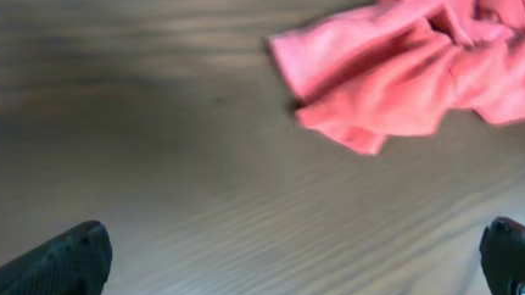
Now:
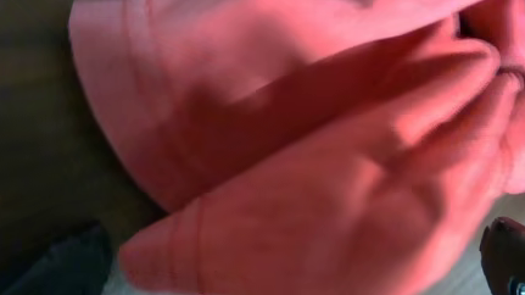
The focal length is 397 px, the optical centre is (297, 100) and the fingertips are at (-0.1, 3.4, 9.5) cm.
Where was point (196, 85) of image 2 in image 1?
[316, 61]
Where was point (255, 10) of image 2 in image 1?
[330, 31]
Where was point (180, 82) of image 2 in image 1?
[311, 61]
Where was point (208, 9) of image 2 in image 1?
[313, 32]
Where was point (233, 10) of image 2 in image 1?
[322, 32]
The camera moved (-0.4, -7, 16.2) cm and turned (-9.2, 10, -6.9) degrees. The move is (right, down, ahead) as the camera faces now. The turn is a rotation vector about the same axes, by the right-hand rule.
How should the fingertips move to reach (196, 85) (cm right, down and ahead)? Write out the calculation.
Same point in image 1: (316, 61)
Lens distortion: small
With the camera's turn undone = (316, 61) rotated by (9.2, -10, 6.9) degrees = (255, -7)
Parallax in y = -7 - 85 = -92 px
Pixels from centre = -7 - 100 = -107 px
Depth = (focal length * move down - pixels from centre * move ahead) / parallax = (397 * (-7) - (-107) * 16.2) / (-92) = (-2779 - (-1733.4)) / (-92) = -1045.6 / (-92) = 11.4 cm
Right of the camera = (x - centre x) * depth / focal length = (196 - 297) * 11.4 / 397 = -2.9 cm
Down from the camera = (y - centre y) * depth / focal length = (85 - 100) * 11.4 / 397 = -0.4 cm
Offset = (right, down, depth) - fingertips = (-2.9, -0.4, 11.4) - (-0.1, 3.4, 9.5) = (-2.8, -3.8, 1.9) cm
Between the fingers? no
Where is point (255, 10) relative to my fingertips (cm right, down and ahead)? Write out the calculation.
Same point in image 1: (330, 31)
Lens distortion: small
With the camera's turn undone = (330, 31) rotated by (9.2, -10, 6.9) degrees = (273, -37)
Parallax in y = -37 - 10 = -47 px
Pixels from centre = -37 - 100 = -137 px
Depth = (focal length * move down - pixels from centre * move ahead) / parallax = (397 * (-7) - (-137) * 16.2) / (-47) = (-2779 - (-2219.4)) / (-47) = -559.6 / (-47) = 11.9 cm
Right of the camera = (x - centre x) * depth / focal length = (255 - 297) * 11.9 / 397 = -1.3 cm
Down from the camera = (y - centre y) * depth / focal length = (10 - 100) * 11.9 / 397 = -2.7 cm
Offset = (right, down, depth) - fingertips = (-1.3, -2.7, 11.9) - (-0.1, 3.4, 9.5) = (-1.2, -6.1, 2.4) cm
Between the fingers? no
